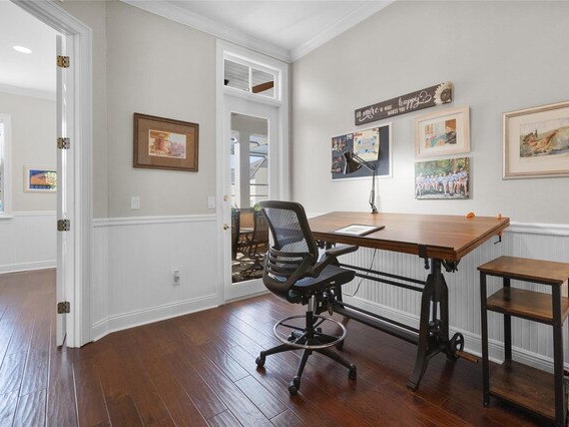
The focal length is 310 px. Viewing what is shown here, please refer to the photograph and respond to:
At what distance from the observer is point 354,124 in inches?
123

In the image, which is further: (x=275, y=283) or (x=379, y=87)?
(x=379, y=87)

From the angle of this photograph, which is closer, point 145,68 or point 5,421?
point 5,421

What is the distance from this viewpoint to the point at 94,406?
176 centimetres

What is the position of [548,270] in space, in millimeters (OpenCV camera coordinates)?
(1412, 302, 1610)

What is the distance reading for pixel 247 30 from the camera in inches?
134

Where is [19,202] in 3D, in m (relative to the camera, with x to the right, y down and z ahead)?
(-4.29, -0.17, 5.17)

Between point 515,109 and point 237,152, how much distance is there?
2627 millimetres

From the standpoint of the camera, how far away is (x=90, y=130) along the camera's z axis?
8.32 ft

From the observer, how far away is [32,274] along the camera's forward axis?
16.2 ft

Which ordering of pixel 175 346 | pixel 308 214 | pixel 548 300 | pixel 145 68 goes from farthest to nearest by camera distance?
pixel 308 214 > pixel 145 68 > pixel 175 346 > pixel 548 300

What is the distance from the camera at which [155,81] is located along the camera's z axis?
2986mm

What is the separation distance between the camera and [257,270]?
377 centimetres

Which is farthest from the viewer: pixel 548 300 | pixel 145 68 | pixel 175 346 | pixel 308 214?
pixel 308 214

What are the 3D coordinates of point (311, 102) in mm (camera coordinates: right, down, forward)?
(317, -1306, 3648)

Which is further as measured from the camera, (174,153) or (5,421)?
(174,153)

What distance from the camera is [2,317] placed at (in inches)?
123

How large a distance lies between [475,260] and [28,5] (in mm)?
3487

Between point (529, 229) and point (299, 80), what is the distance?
2914mm

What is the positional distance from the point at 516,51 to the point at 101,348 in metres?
3.67

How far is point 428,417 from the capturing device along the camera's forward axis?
5.27ft

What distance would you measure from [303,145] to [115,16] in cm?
218

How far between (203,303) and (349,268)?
5.10 feet
